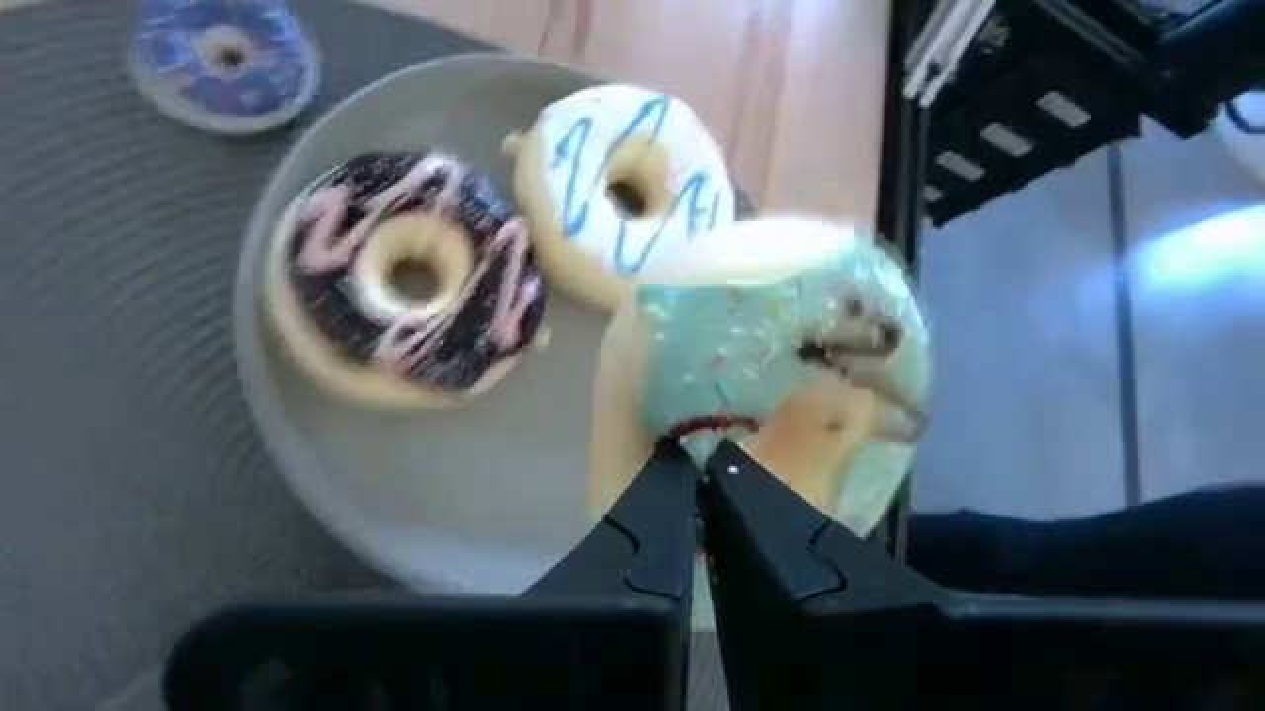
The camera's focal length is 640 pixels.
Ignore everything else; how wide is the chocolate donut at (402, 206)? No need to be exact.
8 centimetres
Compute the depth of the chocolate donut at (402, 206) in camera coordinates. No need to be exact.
19 centimetres
